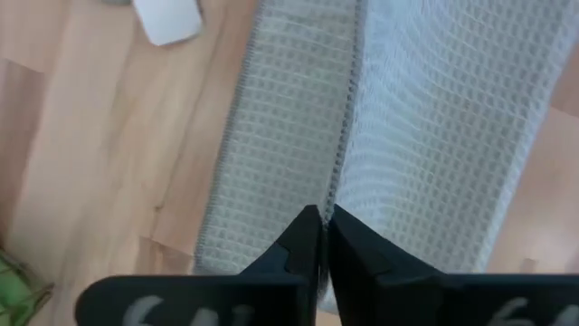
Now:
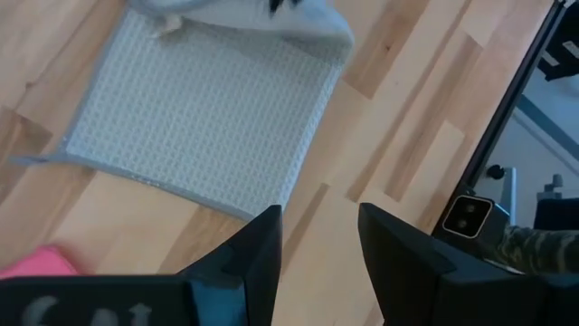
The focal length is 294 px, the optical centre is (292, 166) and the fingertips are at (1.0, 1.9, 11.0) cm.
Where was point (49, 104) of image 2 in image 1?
[180, 225]
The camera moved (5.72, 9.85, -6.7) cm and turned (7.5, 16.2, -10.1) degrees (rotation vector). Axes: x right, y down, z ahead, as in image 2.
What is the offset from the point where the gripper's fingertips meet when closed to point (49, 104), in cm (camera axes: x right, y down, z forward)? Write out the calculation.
In image 1: (180, 225)
Lens distortion: small
With the camera's turn undone = (180, 225) rotated by (-7.5, -16.2, 10.1) degrees = (49, 247)
Disparity in y = 247 - 104 = 143 px
Pixels from centre = 247 - 166 = 81 px
Depth = (focal length * move down - pixels from centre * move ahead) / disparity = (294 * 9.85 - 81 * (-6.7)) / 143 = (2895.9 - (-542.7)) / 143 = 3438.6 / 143 = 24.0 cm
Right of the camera ~ -20.1 cm
Down from the camera ~ -5.1 cm
Offset = (right, down, depth) - fingertips = (-20.1, -5.1, 24.0) - (1.0, 1.9, 11.0) = (-21.1, -7.0, 13.0) cm
Between the fingers? no
